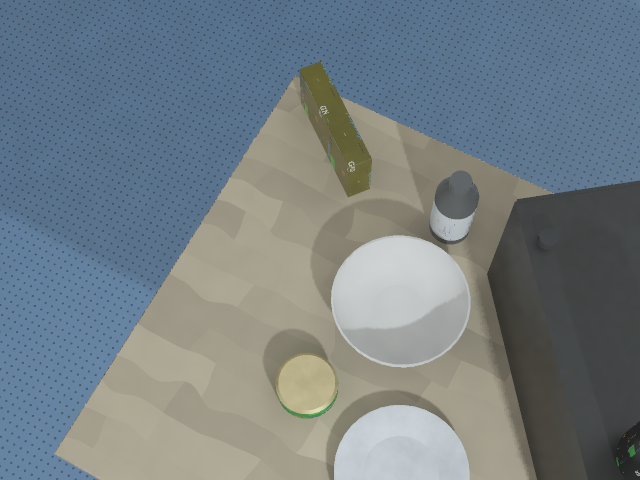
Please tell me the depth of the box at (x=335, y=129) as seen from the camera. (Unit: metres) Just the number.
1.44

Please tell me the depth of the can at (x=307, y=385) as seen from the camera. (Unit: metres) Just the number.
1.36

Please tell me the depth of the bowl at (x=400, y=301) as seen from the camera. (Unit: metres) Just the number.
1.43

